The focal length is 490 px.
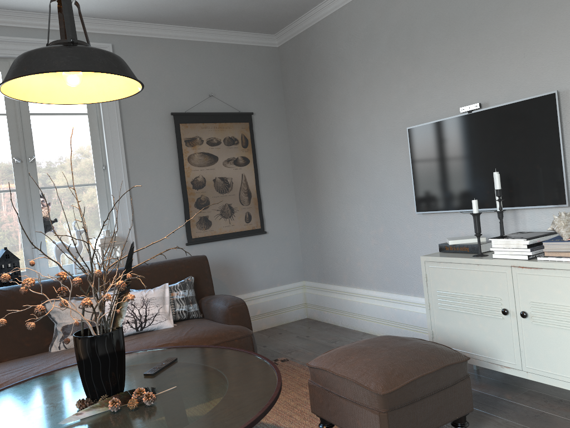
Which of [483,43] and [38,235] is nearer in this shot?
[483,43]

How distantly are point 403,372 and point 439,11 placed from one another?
2.32 m

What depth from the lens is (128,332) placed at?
3036 millimetres

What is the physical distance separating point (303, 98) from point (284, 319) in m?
2.08

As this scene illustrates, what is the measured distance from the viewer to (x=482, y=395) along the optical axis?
8.72 ft

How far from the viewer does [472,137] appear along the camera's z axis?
9.94ft

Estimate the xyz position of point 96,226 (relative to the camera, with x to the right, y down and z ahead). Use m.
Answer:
(-1.49, 0.12, 3.90)

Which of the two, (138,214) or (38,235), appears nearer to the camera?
(38,235)

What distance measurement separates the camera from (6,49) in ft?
11.7

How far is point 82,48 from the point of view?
1.68 metres

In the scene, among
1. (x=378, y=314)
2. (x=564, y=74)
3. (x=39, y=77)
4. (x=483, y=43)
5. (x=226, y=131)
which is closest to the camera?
(x=39, y=77)

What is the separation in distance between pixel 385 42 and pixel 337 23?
61 cm

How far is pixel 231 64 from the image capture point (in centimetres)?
454

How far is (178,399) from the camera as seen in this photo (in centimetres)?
181

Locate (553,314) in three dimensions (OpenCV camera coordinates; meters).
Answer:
(1.20, 0.46, 2.21)

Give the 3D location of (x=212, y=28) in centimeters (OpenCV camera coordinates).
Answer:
(-63, -161, 435)

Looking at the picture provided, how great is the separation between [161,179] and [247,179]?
0.79 meters

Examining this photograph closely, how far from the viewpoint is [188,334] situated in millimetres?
2959

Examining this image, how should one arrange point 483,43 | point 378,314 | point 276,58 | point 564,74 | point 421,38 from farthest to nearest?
point 276,58
point 378,314
point 421,38
point 483,43
point 564,74

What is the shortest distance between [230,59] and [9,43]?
1790 mm

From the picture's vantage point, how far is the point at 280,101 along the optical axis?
4802 millimetres

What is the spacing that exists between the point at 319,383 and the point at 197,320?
1270mm

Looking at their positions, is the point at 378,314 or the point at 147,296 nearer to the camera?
the point at 147,296
